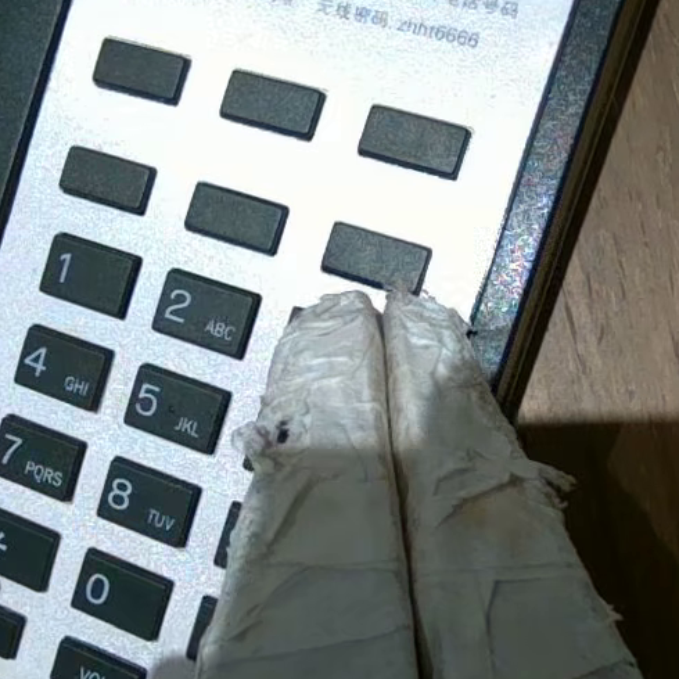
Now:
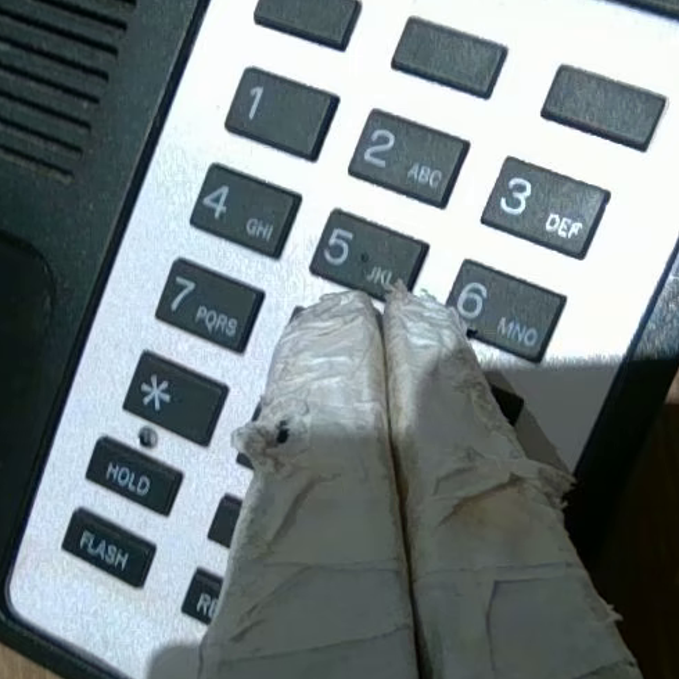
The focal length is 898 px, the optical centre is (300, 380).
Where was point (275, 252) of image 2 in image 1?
[92, 407]
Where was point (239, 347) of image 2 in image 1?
[66, 496]
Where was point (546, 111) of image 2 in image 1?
[325, 266]
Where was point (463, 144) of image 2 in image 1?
[255, 298]
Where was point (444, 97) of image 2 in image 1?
[234, 255]
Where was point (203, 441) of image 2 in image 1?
[40, 587]
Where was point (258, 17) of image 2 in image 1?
[64, 186]
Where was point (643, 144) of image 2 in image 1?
[416, 289]
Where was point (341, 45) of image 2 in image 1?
[140, 209]
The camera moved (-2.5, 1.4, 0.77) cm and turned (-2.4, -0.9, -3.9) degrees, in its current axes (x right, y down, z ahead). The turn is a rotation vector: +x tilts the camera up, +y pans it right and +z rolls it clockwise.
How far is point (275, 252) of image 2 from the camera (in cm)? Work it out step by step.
Same point in image 1: (92, 407)
Lens distortion: small
With the camera's turn undone = (92, 407) rotated by (2.4, 0.9, 3.9) degrees = (107, 356)
Parallax in x = 107 - 275 = -168 px
Pixels from centre = 107 - 300 = -193 px
Depth = (focal length * move right - pixels from centre * move ahead) / parallax = (898 * (-2.5) - (-193) * 0.77) / (-168) = (-2245 - (-148.61)) / (-168) = -2096.39 / (-168) = 12.5 cm
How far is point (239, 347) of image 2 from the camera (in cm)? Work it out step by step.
Same point in image 1: (66, 496)
Lens distortion: small
With the camera's turn undone = (66, 496) rotated by (2.4, 0.9, 3.9) degrees = (76, 442)
Parallax in x = 76 - 239 = -163 px
Pixels from centre = 76 - 300 = -224 px
Depth = (focal length * move right - pixels from centre * move ahead) / parallax = (898 * (-2.5) - (-224) * 0.77) / (-163) = (-2245 - (-172.48)) / (-163) = -2072.52 / (-163) = 12.7 cm
